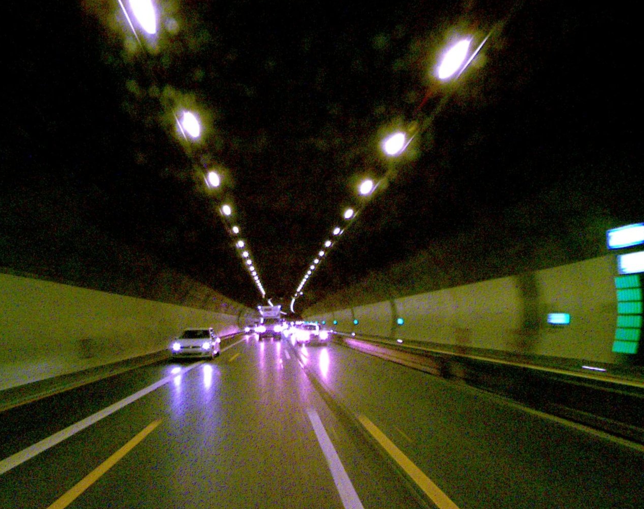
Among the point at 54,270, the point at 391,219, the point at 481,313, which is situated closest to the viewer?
the point at 54,270

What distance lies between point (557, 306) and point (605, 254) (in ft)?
10.3

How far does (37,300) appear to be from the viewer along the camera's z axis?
509 inches

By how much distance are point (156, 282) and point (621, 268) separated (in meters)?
20.2

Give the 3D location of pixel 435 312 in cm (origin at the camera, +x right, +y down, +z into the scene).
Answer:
(664, 359, 2879)

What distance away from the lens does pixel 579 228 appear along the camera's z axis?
14.6 m

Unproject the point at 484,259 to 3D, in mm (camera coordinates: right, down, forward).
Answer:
(6722, 347, 20802)

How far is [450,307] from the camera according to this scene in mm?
26426

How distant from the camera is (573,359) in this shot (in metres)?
15.4

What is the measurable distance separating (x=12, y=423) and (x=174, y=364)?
11.5 meters

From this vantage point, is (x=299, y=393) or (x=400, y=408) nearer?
(x=400, y=408)

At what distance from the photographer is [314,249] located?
135ft

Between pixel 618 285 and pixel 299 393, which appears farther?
pixel 618 285

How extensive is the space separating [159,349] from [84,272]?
1179cm

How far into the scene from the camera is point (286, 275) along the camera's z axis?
65.1 metres

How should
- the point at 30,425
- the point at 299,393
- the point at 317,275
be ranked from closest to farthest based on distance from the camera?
the point at 30,425 < the point at 299,393 < the point at 317,275

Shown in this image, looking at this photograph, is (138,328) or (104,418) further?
(138,328)

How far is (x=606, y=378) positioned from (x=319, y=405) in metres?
7.70

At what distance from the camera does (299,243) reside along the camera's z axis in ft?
127

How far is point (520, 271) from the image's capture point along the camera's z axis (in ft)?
61.4

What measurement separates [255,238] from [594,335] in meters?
23.6

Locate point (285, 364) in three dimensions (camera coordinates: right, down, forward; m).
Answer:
(-1.52, 4.30, 17.79)

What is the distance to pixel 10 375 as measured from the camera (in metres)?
11.1
